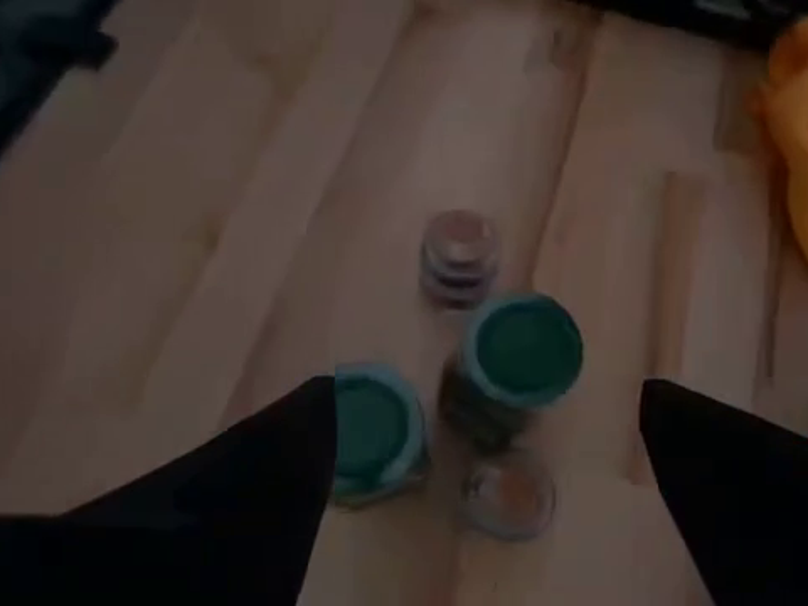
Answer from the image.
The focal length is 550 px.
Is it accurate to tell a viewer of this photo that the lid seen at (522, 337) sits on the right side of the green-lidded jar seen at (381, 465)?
Yes.

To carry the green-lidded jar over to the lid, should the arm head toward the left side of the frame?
No.

